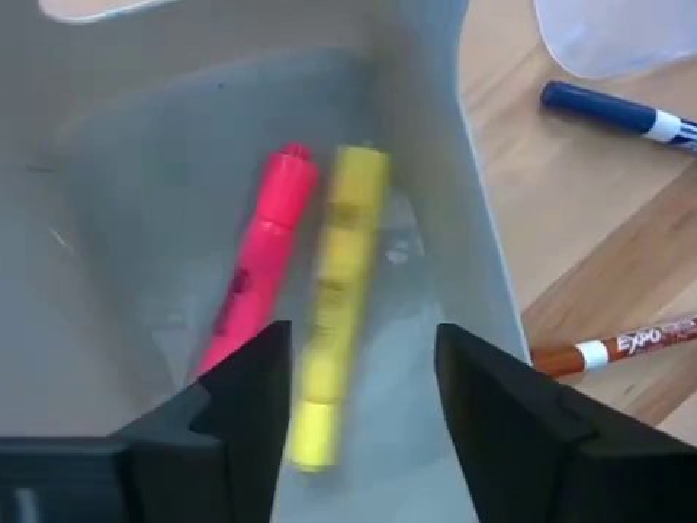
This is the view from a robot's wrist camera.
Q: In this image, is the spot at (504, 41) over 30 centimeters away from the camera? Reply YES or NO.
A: NO
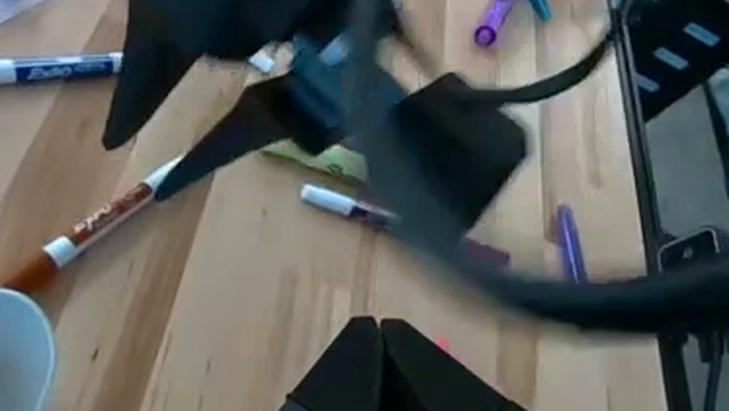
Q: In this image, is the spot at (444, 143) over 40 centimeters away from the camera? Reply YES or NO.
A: NO
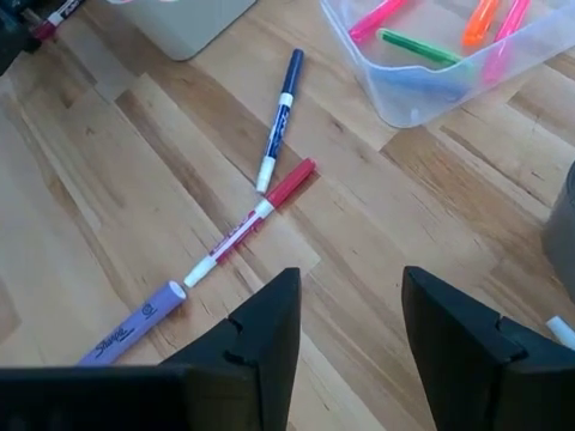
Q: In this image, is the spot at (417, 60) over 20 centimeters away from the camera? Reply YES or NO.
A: YES
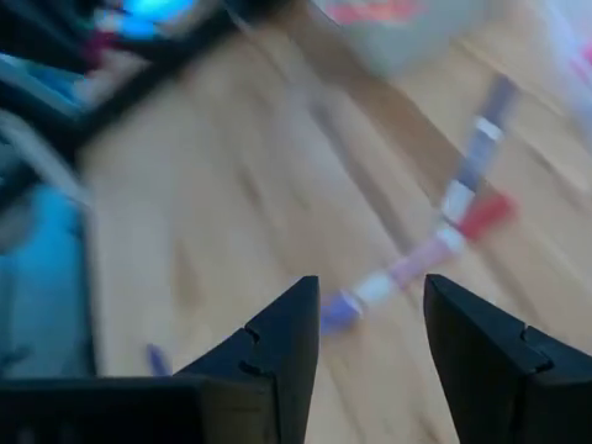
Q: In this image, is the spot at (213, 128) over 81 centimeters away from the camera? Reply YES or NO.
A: NO
